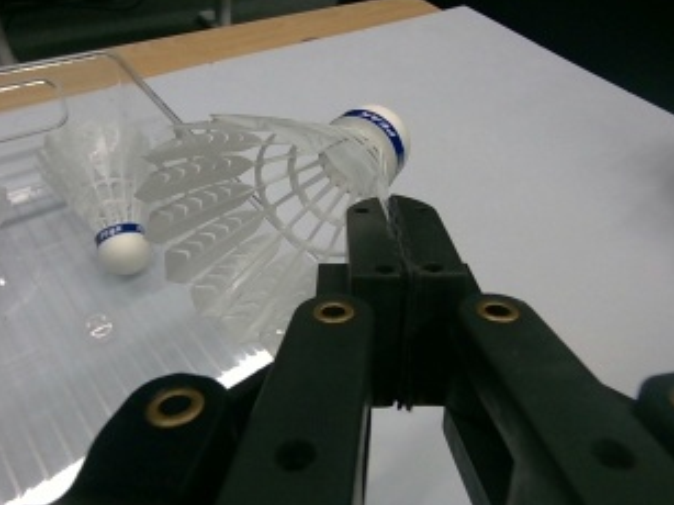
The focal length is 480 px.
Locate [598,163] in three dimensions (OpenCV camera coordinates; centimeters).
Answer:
(24.8, -8.5, 44.3)

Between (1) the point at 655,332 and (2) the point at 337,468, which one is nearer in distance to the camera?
(2) the point at 337,468

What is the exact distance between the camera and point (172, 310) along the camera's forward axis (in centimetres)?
26.5

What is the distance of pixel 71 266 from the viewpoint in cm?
27.6

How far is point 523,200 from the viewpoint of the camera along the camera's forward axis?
384mm

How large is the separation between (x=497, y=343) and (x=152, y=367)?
0.696 feet

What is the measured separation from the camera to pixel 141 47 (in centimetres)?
48.5

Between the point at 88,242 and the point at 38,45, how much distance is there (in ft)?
5.83

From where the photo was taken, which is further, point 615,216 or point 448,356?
point 615,216

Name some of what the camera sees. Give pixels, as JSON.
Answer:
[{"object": "clear tray", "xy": [53, 356]}, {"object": "white plastic shuttlecock", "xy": [262, 203]}]

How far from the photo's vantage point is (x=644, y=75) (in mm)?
652

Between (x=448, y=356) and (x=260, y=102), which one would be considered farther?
(x=260, y=102)

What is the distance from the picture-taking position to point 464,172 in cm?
39.8

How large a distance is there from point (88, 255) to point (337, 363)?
0.26 m

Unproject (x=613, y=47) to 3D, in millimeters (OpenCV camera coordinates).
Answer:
(394, -293, 663)

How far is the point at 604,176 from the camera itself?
1.407 feet

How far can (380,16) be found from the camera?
2.059 ft

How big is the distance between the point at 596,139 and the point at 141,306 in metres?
0.45
